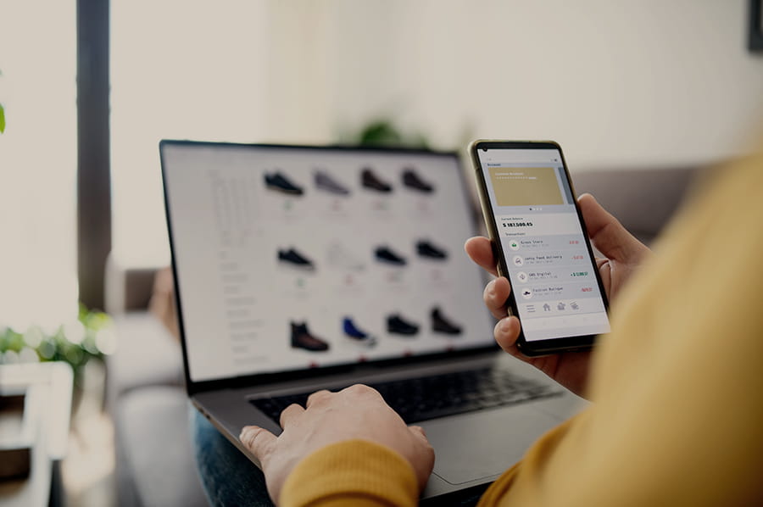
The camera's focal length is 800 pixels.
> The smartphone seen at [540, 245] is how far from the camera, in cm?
about 59.7cm
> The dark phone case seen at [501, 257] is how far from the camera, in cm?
about 58.6cm
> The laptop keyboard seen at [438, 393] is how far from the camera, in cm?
about 67.6cm
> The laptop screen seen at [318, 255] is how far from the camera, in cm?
about 75.4cm
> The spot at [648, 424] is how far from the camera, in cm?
about 35.3cm
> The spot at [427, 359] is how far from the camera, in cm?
about 76.7cm
